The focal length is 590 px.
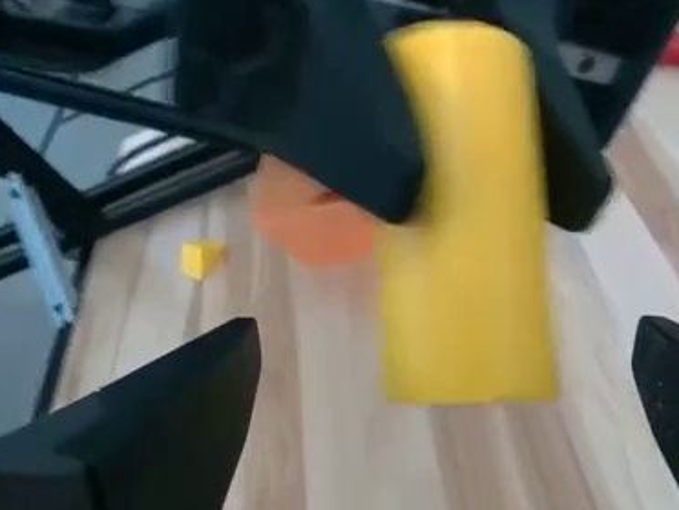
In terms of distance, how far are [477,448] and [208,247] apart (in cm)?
33.0

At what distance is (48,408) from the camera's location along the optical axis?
531 millimetres

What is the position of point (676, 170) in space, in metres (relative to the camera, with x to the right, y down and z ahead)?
(0.242, -0.060, 0.402)

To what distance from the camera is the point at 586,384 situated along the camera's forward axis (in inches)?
13.35

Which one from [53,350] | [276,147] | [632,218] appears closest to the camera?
[276,147]

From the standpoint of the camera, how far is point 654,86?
1.507 ft

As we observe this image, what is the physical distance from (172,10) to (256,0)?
0.019 metres

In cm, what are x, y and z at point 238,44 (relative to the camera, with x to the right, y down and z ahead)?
(-2.1, -4.5, 12.8)

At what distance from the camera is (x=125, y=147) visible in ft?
2.440

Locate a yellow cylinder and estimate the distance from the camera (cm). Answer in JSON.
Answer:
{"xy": [468, 211], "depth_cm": 8.6}

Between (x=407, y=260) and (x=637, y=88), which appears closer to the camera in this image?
(x=407, y=260)

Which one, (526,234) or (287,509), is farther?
(287,509)

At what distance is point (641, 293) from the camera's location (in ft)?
1.173

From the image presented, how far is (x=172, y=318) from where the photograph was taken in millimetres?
535

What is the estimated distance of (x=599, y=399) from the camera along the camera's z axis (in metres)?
0.331

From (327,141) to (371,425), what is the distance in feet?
1.033

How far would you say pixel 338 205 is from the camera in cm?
43.3

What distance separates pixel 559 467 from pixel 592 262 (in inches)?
5.54
